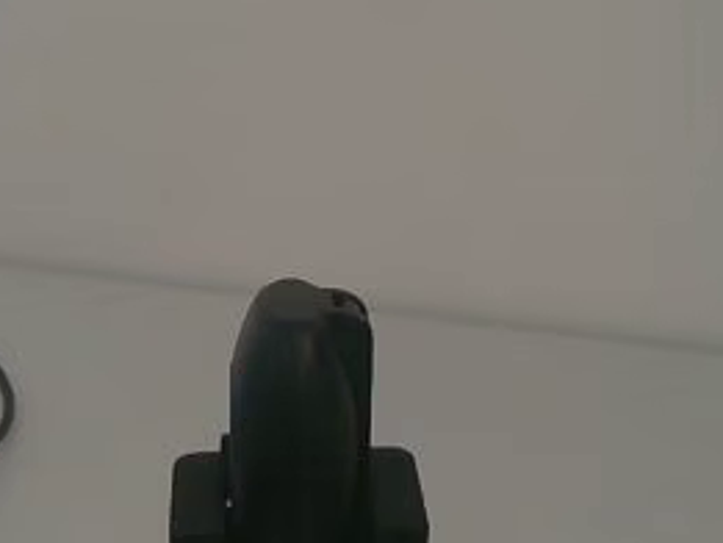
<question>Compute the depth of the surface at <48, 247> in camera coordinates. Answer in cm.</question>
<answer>approx. 57.3cm</answer>
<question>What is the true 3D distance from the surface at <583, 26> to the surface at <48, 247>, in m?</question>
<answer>approx. 0.293m</answer>
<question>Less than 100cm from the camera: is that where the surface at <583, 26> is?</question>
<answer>yep</answer>
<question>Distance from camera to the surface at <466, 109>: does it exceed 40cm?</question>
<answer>yep</answer>
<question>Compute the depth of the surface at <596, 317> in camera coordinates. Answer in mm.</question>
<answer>approx. 556mm</answer>
